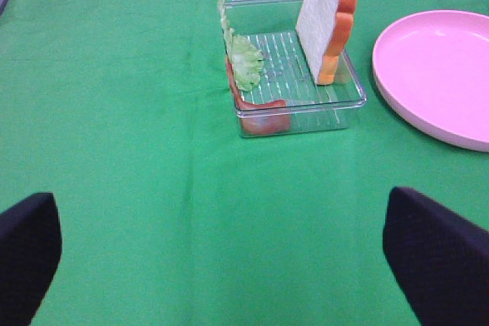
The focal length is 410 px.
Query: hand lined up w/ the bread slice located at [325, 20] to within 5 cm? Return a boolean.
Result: false
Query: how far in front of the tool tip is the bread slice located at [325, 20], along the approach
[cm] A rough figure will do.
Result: about 34 cm
